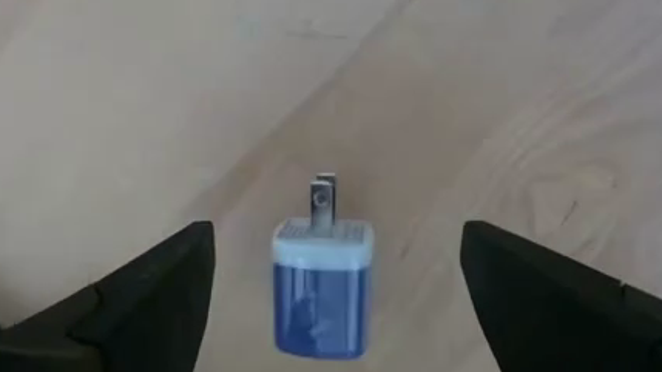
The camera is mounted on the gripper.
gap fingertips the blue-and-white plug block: 0.03 m
